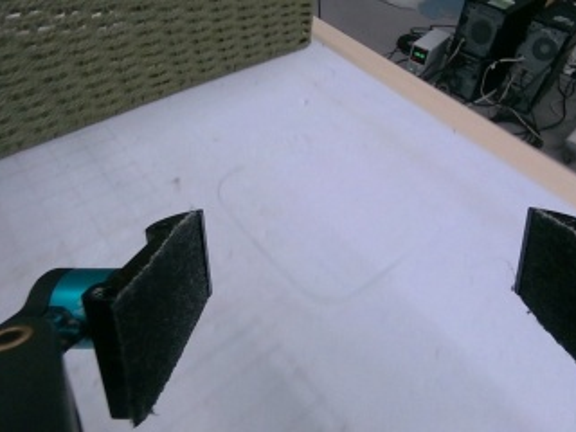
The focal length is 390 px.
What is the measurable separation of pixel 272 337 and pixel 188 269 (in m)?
0.16

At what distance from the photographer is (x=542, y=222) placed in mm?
86

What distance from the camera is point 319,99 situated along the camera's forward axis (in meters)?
0.40

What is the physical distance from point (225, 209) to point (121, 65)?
0.535ft

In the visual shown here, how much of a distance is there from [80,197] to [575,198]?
406 millimetres

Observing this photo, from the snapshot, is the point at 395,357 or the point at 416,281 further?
the point at 416,281

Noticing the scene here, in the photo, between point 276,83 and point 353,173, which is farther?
point 276,83

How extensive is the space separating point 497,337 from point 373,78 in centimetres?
30.2

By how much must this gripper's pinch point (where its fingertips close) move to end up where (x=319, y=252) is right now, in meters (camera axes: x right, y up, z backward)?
(0.004, -0.020, -0.164)

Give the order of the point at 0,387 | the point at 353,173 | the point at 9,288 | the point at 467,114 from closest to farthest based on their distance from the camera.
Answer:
the point at 0,387
the point at 9,288
the point at 353,173
the point at 467,114

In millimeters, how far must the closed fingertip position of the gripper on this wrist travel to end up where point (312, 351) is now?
140

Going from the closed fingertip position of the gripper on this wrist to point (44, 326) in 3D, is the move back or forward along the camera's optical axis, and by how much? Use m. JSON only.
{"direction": "back", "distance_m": 0.049}

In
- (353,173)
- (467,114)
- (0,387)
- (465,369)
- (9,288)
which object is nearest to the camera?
(0,387)

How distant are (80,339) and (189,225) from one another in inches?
1.27

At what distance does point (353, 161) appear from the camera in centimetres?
33.7

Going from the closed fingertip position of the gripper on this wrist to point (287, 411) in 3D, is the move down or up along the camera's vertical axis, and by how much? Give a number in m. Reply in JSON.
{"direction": "down", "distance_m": 0.098}

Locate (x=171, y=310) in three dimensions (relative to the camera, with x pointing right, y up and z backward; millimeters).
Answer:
(-23, -19, -82)

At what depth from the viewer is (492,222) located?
295 mm

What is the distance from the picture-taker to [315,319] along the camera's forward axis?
0.24 meters

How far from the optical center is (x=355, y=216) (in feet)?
0.97

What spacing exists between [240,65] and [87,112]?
0.518 feet

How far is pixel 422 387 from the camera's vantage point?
0.22 m

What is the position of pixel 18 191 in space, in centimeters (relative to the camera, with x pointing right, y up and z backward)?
(-19.9, 1.8, -30.7)

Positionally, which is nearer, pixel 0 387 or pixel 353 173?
pixel 0 387

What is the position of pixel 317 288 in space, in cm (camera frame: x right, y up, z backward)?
(2.0, -4.8, -25.7)

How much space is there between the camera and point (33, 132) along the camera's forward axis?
33.1 cm

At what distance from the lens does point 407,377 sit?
220mm
